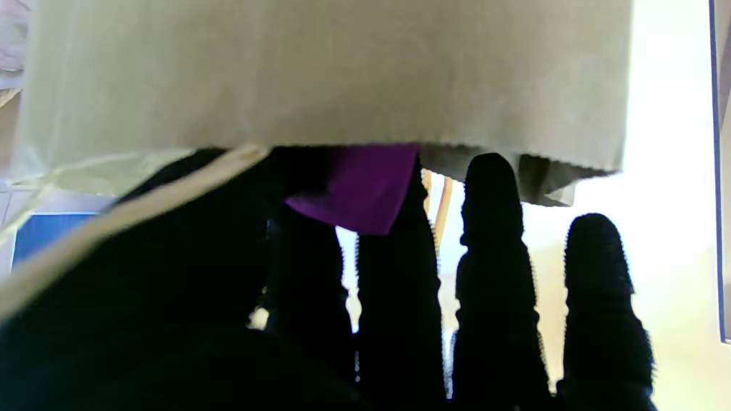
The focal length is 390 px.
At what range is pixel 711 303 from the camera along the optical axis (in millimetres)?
377

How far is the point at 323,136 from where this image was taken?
8.9 cm

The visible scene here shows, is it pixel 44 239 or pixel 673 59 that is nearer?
pixel 673 59

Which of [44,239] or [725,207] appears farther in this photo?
[44,239]

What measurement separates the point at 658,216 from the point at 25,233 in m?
0.92

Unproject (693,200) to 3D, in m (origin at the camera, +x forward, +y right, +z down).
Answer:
(0.394, 0.355, -0.006)

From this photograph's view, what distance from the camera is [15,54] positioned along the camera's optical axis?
0.74 m

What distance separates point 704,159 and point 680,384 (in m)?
0.24

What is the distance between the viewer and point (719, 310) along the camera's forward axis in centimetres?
37.3

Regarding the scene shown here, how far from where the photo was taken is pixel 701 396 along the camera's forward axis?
1.190 ft

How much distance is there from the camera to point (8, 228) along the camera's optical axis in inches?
27.60

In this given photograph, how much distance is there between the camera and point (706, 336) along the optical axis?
37.3 cm

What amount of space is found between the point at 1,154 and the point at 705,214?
109.1cm

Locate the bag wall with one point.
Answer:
[329, 60]

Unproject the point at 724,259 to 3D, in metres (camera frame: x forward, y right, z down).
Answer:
(0.372, 0.371, 0.056)

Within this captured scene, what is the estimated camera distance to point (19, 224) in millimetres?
693

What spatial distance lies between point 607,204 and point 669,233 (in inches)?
2.72
